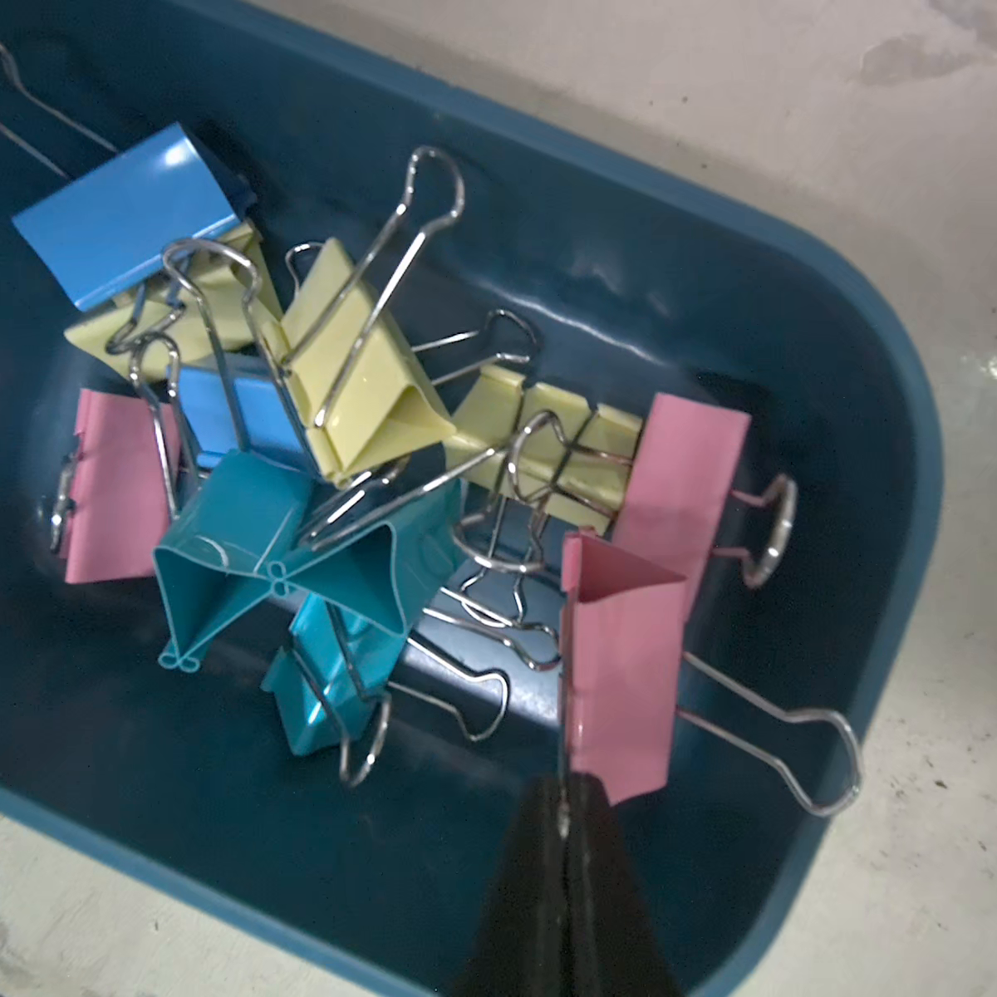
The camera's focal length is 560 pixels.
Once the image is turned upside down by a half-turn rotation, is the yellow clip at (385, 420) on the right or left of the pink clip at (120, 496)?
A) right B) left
B) left

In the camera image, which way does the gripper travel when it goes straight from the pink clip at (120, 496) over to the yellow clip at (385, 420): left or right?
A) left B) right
B) right

